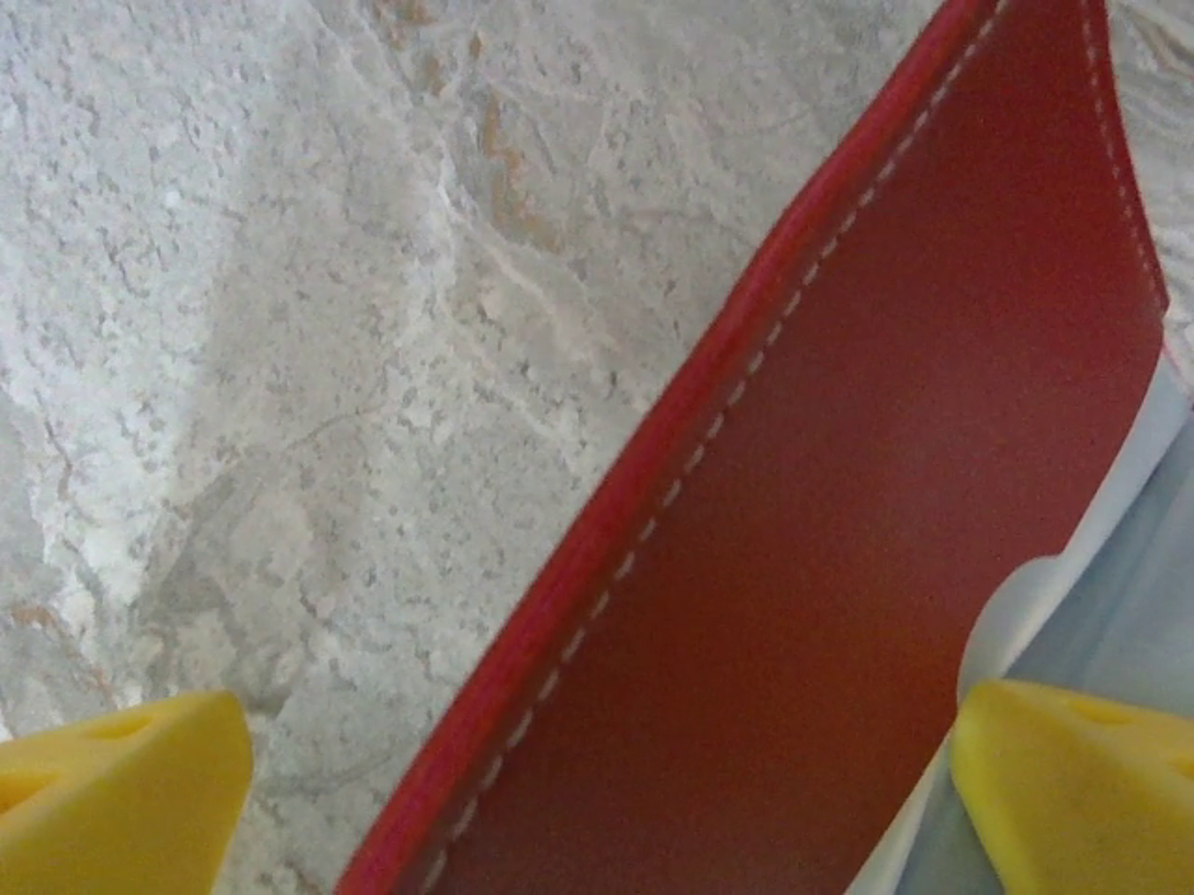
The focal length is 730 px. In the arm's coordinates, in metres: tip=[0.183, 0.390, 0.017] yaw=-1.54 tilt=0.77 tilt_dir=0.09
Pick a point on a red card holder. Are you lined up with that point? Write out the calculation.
Red card holder: pixel (706, 707)
Spot straight below the gripper: (609, 722)
Offset right in the image ≈ 0.011 m
Offset up in the image ≈ 0.003 m
Image right, in the arm's axes = (cos(yaw), sin(yaw)) = (cos(-1.54), sin(-1.54)) = (0.031, -1.000)
Image up, in the arm's axes = (-sin(yaw), cos(yaw)) = (1.000, 0.031)
Move = offset right * image right + offset up * image up = 0.011 * (0.031, -1.000) + 0.003 * (1.000, 0.031) = (0.003, -0.011) m
Goal = tip + move = (0.183, 0.390) + (0.003, -0.011) = (0.186, 0.379) m
Length of the move = sqrt(0.003^2 + (-0.011)^2) = 0.011 m
Lined up (within 0.02 m)? 0.011 < 0.02, so yes
